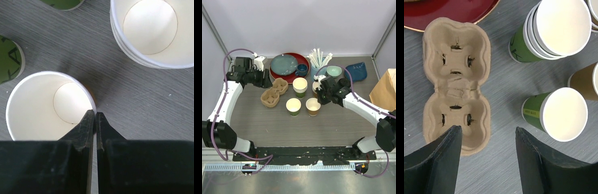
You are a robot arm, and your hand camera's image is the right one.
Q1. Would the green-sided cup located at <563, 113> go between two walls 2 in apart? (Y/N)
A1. N

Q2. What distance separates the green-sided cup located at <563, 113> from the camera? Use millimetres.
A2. Around 285 mm

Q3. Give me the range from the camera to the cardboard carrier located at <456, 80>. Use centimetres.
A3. Around 26.8 cm

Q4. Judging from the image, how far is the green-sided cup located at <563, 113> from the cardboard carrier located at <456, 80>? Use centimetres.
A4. Around 17.9 cm

